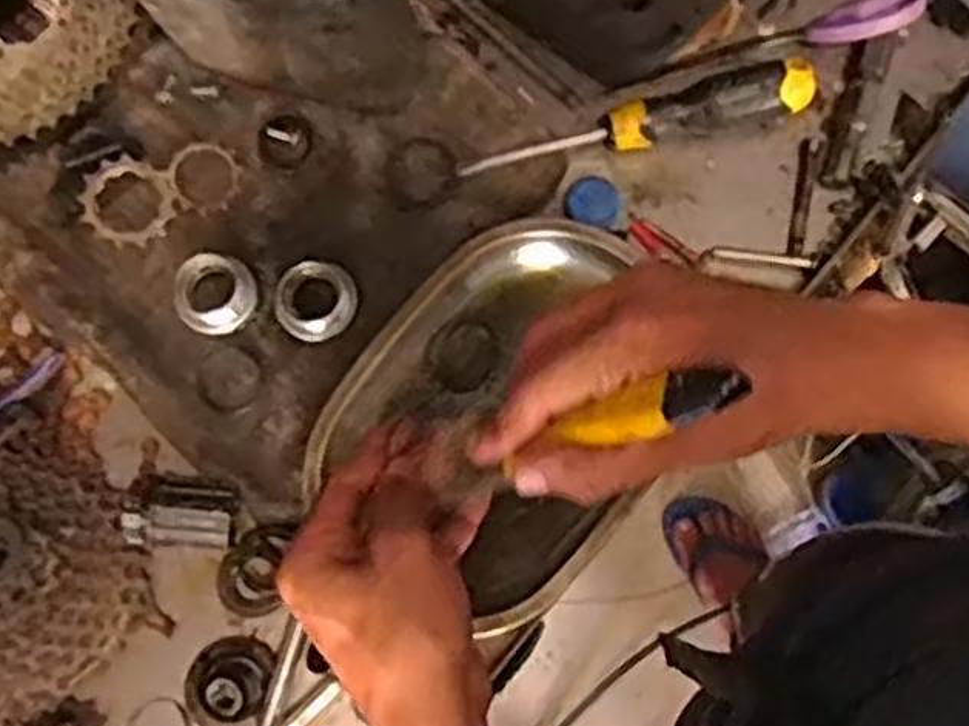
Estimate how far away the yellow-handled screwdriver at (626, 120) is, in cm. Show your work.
Edge pixels: (457, 170), (818, 83)
Actual size across the line of sight ≈ 20.6 cm
Apparent size = sqrt((818 - 457)^2 + (170 - 83)^2) = 371 px
Focal length ≈ 1060 px
Distance from the camera = focal length * actual size / apparent size = 1060 * 20.6 / 371 = 58.9 cm
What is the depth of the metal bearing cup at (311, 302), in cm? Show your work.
Edge pixels: (272, 302), (360, 302)
Actual size across the line of sight ≈ 4.7 cm
Apparent size = 360 - 272 = 88 px
Distance from the camera = focal length * actual size / apparent size = 1060 * 4.7 / 88 = 56.6 cm
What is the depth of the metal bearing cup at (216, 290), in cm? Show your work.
Edge pixels: (173, 295), (260, 295)
Actual size across the line of sight ≈ 4.7 cm
Apparent size = 260 - 173 = 87 px
Distance from the camera = focal length * actual size / apparent size = 1060 * 4.7 / 87 = 57.3 cm
